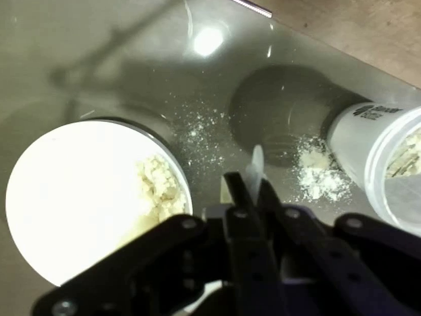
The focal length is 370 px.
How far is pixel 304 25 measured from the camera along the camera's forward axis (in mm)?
1227

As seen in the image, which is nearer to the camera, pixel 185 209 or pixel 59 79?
pixel 185 209

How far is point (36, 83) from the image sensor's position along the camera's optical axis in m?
0.35

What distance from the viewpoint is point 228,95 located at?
14.37 inches

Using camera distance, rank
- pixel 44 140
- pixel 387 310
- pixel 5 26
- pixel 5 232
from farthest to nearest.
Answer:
1. pixel 5 232
2. pixel 5 26
3. pixel 44 140
4. pixel 387 310

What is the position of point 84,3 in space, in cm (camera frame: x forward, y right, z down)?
(34.0, -11.7, -14.3)

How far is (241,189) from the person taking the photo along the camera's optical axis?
152 mm

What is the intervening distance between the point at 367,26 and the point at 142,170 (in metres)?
1.15

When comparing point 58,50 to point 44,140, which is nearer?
point 44,140

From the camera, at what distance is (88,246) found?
33.8cm

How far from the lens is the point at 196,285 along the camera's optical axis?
0.12 meters

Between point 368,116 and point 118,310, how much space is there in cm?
28.1

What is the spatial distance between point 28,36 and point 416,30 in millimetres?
1253

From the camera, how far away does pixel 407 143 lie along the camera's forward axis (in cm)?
33.3

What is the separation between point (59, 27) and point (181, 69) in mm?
121

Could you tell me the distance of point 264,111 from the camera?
1.215 ft

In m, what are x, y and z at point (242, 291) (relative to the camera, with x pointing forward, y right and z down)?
(0.082, 0.007, 0.029)

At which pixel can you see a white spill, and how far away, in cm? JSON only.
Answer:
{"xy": [320, 181], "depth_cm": 39.0}
